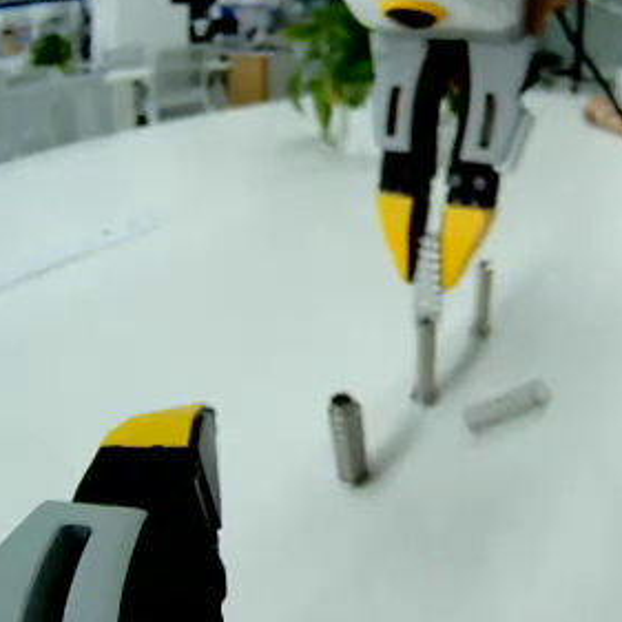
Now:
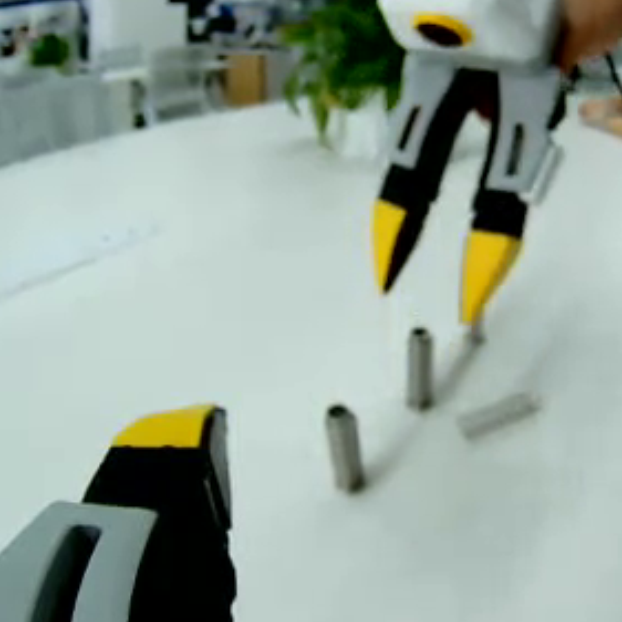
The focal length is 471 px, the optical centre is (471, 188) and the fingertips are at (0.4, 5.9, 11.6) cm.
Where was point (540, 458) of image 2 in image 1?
[547, 453]
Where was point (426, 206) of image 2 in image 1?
[427, 194]
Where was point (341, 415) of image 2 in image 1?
[345, 404]
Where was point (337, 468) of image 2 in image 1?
[341, 459]
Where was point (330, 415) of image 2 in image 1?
[334, 403]
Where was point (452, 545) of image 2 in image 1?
[458, 540]
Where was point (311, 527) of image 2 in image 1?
[312, 521]
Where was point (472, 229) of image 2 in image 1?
[448, 202]
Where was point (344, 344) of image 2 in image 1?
[346, 335]
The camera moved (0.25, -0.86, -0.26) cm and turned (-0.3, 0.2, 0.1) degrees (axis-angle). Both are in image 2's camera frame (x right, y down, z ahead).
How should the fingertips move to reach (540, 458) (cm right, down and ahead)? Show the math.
Match in image 1: (547, 453)
Lens distortion: too large to triangulate
Estimated depth ≈ 23.5 cm
Right of the camera ≈ 3.9 cm
Down from the camera ≈ 15.4 cm
From the fingertips = (right, down, depth) − fingertips = (3.9, 15.4, 23.5) − (0.4, 5.9, 11.6) = (3.5, 9.5, 11.9) cm
If I closed now, would that point be between the fingertips? no
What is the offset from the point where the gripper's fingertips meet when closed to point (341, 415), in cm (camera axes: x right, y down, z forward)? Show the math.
Match in image 1: (345, 404)
Lens distortion: too large to triangulate
Estimated depth ≈ 19.1 cm
Right of the camera ≈ -5.9 cm
Down from the camera ≈ 10.3 cm
From the fingertips = (right, down, depth) − fingertips = (-5.9, 10.3, 19.1) − (0.4, 5.9, 11.6) = (-6.3, 4.4, 7.5) cm
If I closed now, would that point be between the fingertips? no
